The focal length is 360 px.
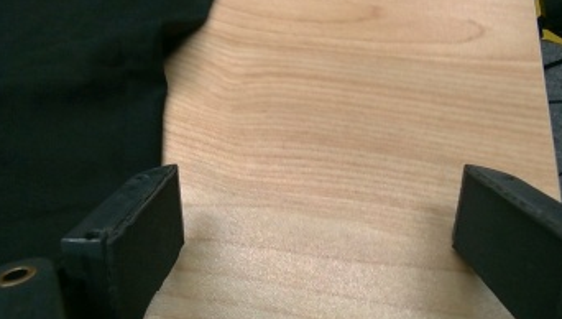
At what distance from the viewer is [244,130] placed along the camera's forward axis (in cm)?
12.7

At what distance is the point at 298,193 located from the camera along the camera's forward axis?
11.6 cm

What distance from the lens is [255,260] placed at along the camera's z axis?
10.7cm

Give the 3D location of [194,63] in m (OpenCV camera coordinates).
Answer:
(-0.034, -0.038, 0.142)

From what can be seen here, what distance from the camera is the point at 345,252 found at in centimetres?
10.7

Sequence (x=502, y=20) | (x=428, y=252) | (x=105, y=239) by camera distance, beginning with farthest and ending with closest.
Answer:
1. (x=502, y=20)
2. (x=428, y=252)
3. (x=105, y=239)

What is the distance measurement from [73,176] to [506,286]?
128 millimetres

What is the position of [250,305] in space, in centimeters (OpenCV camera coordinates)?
(-0.9, 4.1, 10.1)

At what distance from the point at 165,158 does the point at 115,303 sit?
0.07 metres

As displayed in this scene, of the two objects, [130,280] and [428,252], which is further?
[428,252]

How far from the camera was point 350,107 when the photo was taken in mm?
130

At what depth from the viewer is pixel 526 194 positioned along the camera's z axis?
70 mm

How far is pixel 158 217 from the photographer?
78mm

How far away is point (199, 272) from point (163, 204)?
3.4cm

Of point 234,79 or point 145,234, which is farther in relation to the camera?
point 234,79

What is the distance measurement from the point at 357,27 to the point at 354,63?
20mm

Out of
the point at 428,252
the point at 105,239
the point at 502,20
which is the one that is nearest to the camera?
the point at 105,239

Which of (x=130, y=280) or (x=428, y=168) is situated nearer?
(x=130, y=280)

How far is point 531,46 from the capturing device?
14.1 cm

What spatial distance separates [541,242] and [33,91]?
0.16 m

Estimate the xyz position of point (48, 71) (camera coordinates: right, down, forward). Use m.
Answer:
(-0.090, -0.034, 0.139)

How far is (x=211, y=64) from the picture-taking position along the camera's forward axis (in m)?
0.14
